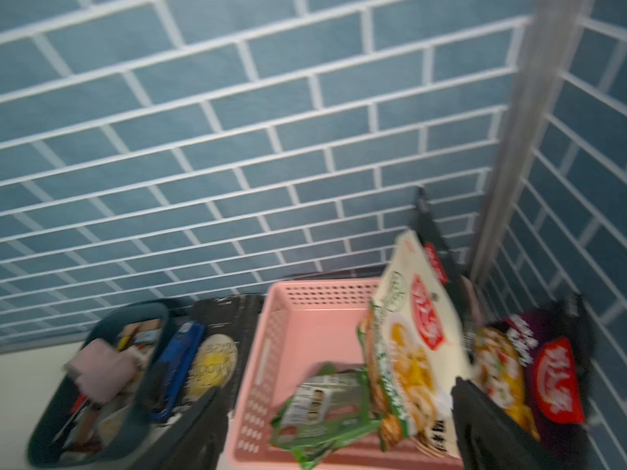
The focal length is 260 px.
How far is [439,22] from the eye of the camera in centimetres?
25.3

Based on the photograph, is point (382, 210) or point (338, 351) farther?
point (338, 351)

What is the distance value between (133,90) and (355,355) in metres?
0.465

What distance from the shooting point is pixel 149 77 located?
305 millimetres

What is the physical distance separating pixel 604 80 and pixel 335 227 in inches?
13.36

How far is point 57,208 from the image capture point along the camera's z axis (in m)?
0.435

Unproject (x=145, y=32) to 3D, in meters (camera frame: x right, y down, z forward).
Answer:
(-0.162, -0.184, 0.278)

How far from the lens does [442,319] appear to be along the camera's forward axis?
249 millimetres

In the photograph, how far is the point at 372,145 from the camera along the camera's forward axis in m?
0.343

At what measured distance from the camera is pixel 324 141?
13.45 inches

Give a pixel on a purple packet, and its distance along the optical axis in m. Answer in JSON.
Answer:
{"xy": [555, 378], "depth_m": 0.240}

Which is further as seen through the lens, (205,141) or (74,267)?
(74,267)

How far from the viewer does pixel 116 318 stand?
0.586 metres

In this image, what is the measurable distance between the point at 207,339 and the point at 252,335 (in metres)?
0.092

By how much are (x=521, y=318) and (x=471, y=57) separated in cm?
28.7

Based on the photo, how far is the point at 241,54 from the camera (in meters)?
0.283

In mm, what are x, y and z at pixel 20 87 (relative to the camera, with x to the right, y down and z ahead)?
(-315, -148, 317)

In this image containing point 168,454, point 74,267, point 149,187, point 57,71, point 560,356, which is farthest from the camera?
point 74,267
